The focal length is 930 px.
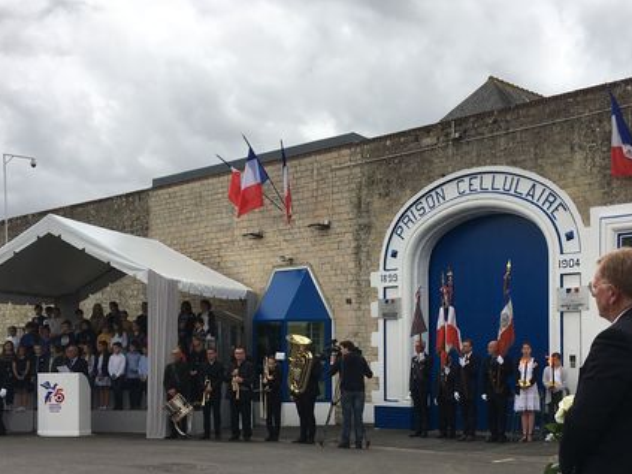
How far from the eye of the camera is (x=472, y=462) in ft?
40.5

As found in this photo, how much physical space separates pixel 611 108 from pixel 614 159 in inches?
32.6

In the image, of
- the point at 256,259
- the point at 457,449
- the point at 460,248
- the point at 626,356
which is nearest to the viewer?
the point at 626,356

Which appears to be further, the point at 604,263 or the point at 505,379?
the point at 505,379

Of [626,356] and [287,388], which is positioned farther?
[287,388]

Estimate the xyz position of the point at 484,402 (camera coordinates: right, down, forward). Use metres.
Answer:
(3.01, 2.96, 16.38)

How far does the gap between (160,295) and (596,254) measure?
7760mm

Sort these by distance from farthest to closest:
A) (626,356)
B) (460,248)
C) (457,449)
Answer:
(460,248) → (457,449) → (626,356)

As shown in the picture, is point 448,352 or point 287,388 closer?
point 448,352

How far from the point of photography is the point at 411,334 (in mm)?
17280

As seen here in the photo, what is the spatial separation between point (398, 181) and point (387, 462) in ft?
22.4

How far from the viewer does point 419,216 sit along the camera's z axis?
1741 centimetres

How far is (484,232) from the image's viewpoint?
16969 mm

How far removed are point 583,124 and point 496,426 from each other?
5.16 m

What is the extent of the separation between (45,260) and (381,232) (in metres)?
7.67

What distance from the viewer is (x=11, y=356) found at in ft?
62.9

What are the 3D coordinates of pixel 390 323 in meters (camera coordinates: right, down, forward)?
(1.43, 1.66, 17.69)

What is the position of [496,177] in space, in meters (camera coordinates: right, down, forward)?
(3.20, -1.06, 16.26)

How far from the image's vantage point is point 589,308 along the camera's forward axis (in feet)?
48.2

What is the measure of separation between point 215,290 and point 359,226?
324 centimetres

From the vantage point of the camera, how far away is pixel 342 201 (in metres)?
18.8

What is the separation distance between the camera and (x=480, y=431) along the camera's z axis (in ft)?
54.3

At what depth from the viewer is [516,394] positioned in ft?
50.0
